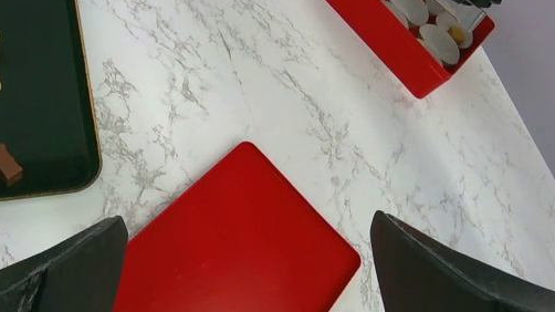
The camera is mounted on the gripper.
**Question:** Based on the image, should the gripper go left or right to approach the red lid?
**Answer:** left

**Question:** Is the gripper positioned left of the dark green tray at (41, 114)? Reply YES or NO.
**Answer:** NO

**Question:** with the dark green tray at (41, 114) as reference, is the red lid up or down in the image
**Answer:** down

